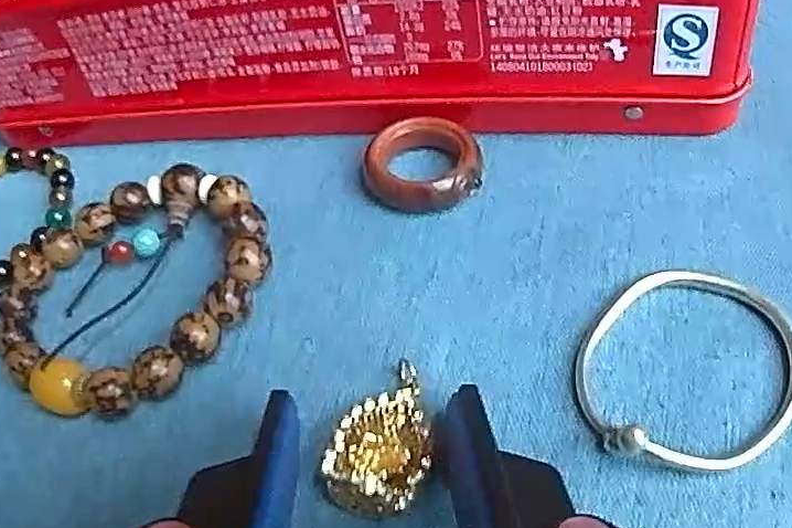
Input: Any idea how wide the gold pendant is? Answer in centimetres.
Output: 1.9
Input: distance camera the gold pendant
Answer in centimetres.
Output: 11.8
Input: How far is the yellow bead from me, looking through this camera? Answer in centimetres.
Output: 13.6
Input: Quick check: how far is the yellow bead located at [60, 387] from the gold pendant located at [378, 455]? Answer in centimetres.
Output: 7.3
